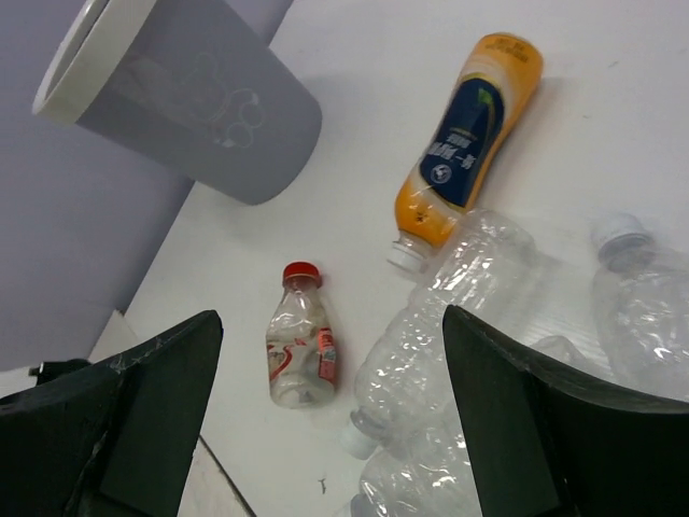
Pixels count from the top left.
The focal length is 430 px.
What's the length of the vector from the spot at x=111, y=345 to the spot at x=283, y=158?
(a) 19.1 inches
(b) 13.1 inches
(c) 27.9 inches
a
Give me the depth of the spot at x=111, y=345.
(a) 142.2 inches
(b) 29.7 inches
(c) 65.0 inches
b
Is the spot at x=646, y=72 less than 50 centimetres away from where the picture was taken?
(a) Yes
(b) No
a
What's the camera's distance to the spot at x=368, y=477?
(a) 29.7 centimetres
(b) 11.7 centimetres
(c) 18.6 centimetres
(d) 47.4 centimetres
a
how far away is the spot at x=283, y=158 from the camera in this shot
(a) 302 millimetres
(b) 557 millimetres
b
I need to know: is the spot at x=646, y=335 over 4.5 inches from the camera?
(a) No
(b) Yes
b
